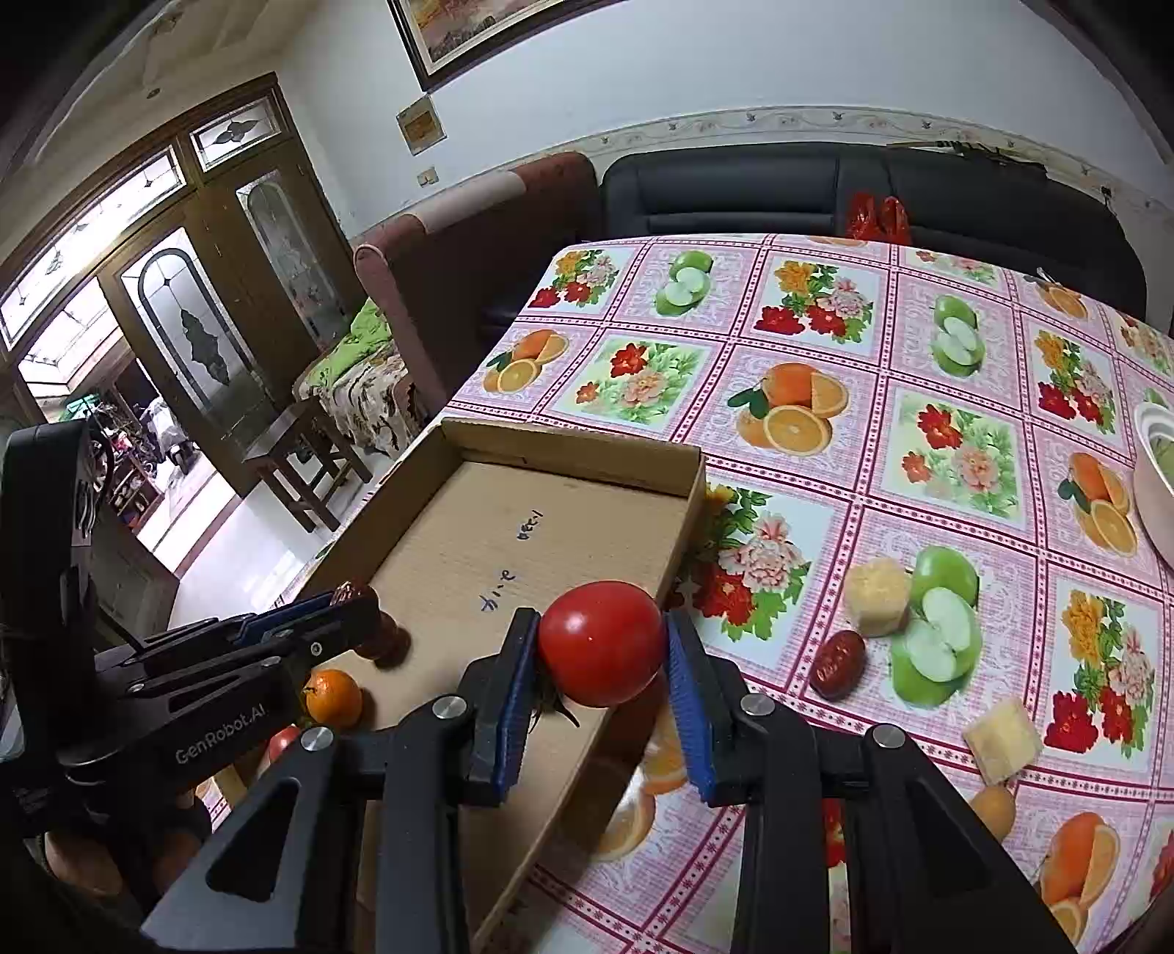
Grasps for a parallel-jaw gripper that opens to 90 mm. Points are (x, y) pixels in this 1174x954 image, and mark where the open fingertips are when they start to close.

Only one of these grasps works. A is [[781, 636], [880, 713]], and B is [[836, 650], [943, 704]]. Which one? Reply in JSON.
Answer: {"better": "A", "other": "finger_hits_object"}

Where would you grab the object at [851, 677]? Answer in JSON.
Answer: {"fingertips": [[800, 641], [875, 692]]}

